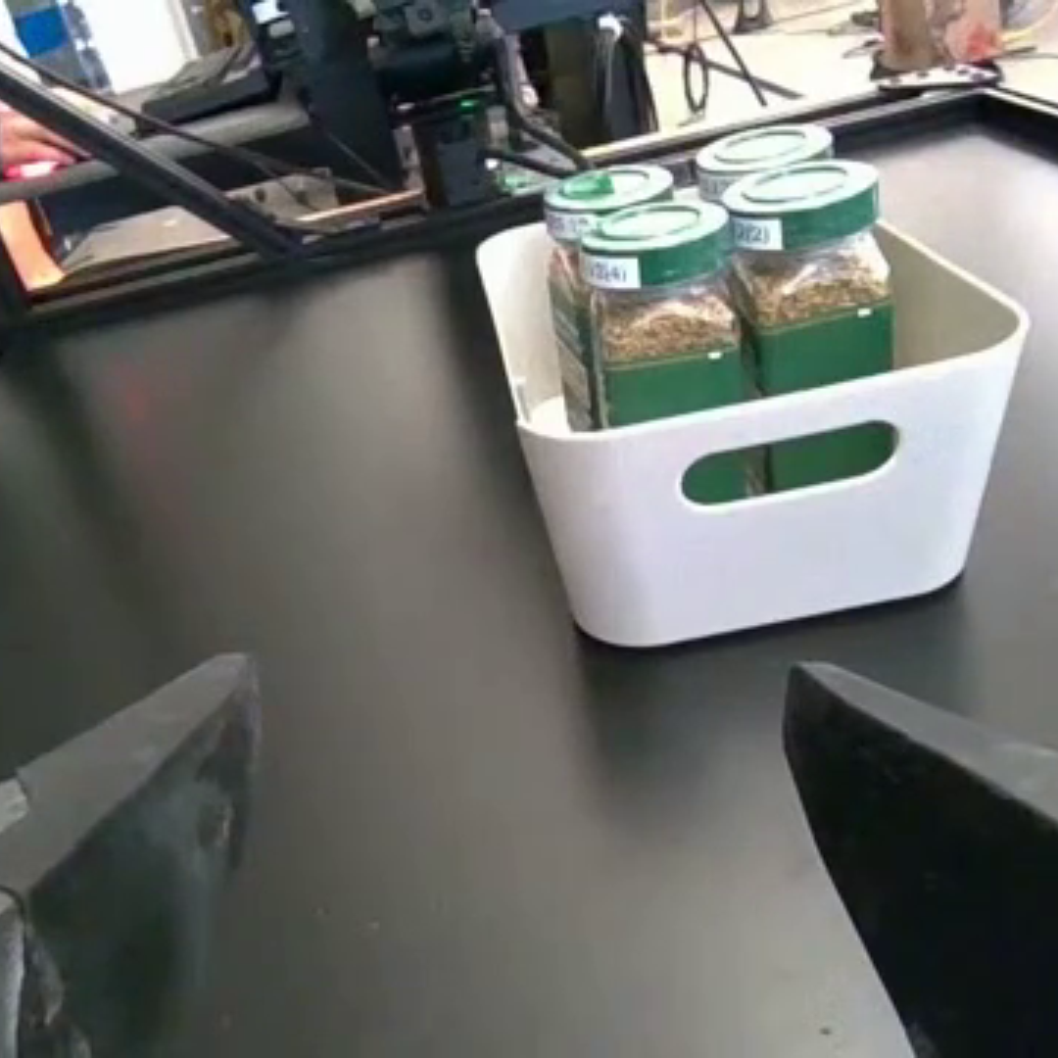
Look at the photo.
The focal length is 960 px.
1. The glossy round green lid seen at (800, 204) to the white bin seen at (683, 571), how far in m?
about 0.111 m
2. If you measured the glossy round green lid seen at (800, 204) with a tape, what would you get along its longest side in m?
about 0.041 m
